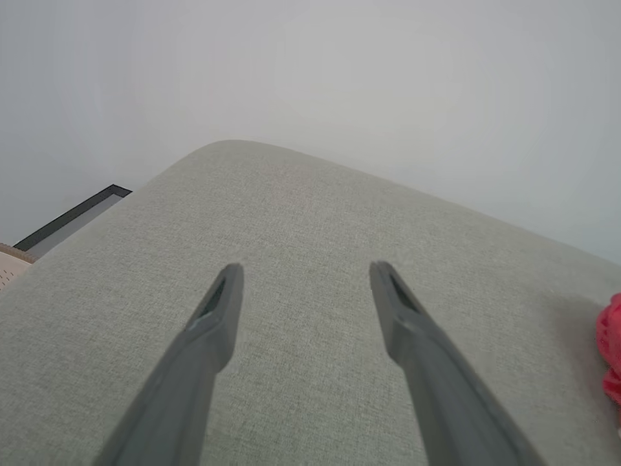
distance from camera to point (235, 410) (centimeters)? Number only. 19.4
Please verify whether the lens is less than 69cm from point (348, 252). Yep
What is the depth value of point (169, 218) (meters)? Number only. 0.306
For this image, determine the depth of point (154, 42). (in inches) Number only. 23.0
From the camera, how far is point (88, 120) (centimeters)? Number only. 67.9
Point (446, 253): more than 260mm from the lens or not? Yep
